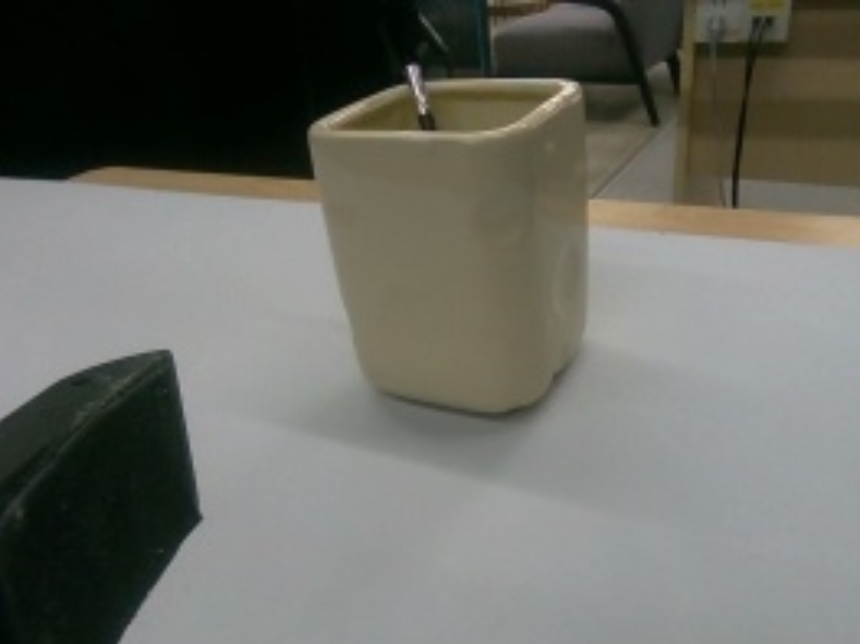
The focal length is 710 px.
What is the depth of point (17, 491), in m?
0.061
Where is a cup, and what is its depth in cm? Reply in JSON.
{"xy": [462, 246], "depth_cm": 23.1}
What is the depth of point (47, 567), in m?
0.064
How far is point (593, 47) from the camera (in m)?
3.146
